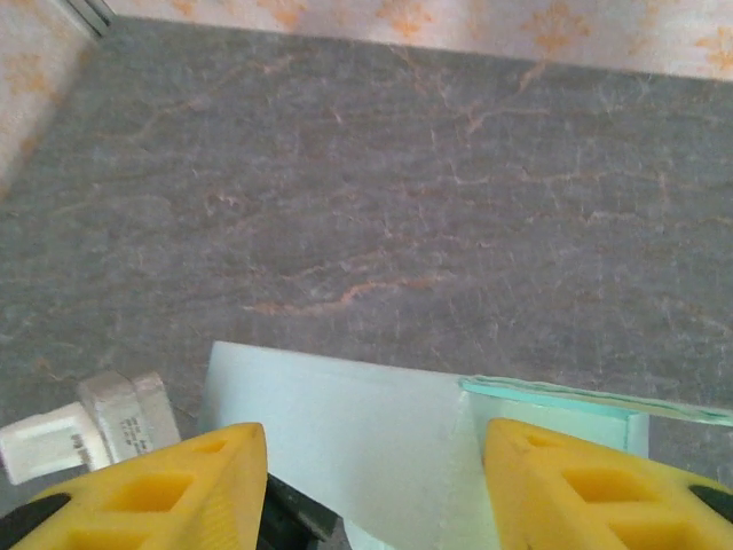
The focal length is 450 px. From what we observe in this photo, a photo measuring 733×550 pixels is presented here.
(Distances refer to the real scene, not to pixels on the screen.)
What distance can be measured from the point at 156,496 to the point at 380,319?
310mm

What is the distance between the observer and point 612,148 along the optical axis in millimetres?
388

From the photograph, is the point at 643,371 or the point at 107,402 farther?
the point at 643,371

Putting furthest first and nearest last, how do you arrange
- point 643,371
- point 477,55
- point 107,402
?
point 477,55 > point 643,371 > point 107,402

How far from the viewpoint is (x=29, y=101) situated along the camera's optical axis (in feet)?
1.820

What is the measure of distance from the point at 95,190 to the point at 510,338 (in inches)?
18.33

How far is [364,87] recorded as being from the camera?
0.466m

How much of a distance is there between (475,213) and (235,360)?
0.892 ft

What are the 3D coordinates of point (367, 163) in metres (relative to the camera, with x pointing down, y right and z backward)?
(-0.105, -0.004, -0.435)

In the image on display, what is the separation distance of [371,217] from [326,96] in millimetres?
154

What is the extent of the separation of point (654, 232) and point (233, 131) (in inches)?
16.40

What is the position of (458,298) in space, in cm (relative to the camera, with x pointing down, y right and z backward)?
(2.3, 7.3, -37.2)

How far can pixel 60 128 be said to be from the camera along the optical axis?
0.545m

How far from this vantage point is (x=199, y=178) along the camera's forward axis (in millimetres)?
472

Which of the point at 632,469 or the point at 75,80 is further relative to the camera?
the point at 75,80

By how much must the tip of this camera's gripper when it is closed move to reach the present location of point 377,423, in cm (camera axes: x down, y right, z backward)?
(0.2, 0.1, -1.6)

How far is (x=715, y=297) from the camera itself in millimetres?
332

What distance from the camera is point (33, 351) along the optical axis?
1.456 ft

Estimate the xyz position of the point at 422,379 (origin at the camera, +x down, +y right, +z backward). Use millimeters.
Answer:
(25, 12, -103)

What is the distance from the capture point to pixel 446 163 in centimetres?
41.7

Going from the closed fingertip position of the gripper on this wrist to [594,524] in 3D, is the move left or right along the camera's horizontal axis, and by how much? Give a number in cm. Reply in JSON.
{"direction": "right", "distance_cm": 2.8}

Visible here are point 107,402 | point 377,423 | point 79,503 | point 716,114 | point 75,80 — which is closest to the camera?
point 79,503

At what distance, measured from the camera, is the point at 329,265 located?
16.03 inches

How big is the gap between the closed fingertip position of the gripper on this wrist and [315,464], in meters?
0.040

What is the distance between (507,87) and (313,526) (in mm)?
404

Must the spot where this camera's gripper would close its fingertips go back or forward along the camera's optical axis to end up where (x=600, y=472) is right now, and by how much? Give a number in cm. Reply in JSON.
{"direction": "back", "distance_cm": 2.2}

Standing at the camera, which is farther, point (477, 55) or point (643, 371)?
point (477, 55)
